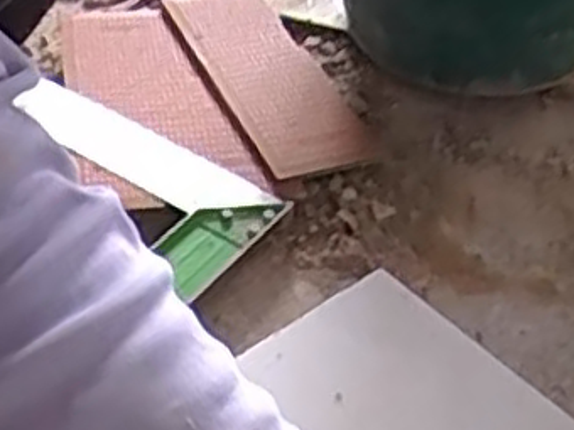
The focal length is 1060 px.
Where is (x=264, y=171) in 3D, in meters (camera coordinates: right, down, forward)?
(-0.013, -0.025, 0.607)

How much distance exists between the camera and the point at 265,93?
65.0 cm

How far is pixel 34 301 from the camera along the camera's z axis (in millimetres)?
255

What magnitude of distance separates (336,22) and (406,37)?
8.4cm

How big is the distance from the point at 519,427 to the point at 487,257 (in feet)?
0.349

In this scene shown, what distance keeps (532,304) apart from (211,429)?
0.338 metres

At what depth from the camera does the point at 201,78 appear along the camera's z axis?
66.5cm

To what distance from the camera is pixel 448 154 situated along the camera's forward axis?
2.098ft

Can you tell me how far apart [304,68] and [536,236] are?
0.183m

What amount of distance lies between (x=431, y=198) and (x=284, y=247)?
0.095 meters

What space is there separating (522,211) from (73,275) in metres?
0.402

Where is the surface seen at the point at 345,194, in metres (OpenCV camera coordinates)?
(0.033, -0.012, 0.607)

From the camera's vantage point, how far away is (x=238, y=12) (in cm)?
71.8

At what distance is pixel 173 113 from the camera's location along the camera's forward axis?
681 mm

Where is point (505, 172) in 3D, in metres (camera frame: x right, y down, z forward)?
(0.129, -0.025, 0.639)

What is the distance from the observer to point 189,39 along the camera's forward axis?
68.7cm

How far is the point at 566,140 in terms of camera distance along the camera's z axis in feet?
2.144

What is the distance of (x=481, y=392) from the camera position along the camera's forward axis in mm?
530
